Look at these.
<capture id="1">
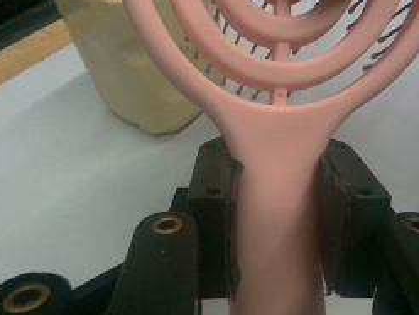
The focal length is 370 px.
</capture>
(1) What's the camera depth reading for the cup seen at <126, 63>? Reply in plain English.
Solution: Roughly 227 millimetres from the viewpoint.
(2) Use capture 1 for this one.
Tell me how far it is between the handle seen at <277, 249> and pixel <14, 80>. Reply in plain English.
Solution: The distance is about 356 millimetres.
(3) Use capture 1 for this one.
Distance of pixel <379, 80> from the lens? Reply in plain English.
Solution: The depth is 78 millimetres.
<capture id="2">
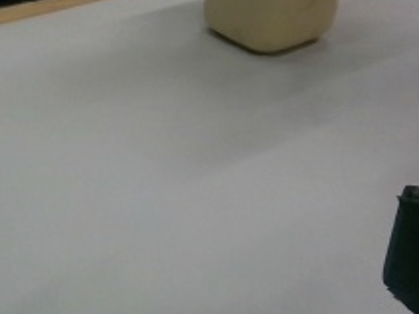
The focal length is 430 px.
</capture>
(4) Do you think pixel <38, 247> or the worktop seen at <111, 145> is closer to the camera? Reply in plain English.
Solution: Pixel <38, 247> sits closer.
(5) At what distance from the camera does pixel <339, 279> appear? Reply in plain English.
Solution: 183 millimetres, roughly.
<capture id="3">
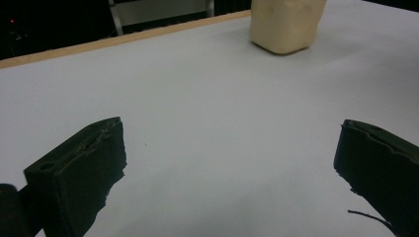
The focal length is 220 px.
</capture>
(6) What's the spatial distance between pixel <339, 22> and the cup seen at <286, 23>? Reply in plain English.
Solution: approx 221 millimetres
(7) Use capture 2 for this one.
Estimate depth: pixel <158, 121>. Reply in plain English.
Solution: Roughly 261 millimetres.
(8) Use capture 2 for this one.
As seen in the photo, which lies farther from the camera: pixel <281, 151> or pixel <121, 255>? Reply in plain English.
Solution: Pixel <281, 151>.
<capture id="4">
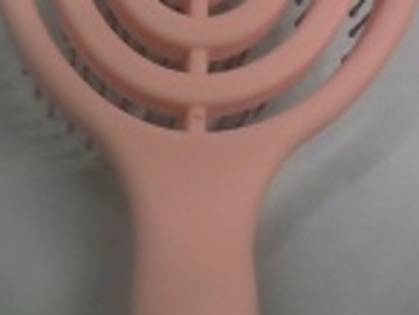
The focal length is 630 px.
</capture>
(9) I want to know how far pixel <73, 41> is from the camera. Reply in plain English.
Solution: Looks like 106 millimetres.
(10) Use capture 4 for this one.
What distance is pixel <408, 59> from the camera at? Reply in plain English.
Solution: Pixel <408, 59> sits about 148 millimetres away.
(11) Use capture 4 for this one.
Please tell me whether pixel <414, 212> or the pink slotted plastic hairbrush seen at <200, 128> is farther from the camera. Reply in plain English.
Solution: The farther one is pixel <414, 212>.
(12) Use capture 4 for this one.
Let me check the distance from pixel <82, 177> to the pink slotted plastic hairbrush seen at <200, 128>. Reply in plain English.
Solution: 32 millimetres
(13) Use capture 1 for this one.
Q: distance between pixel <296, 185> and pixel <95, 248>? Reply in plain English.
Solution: approx 183 millimetres
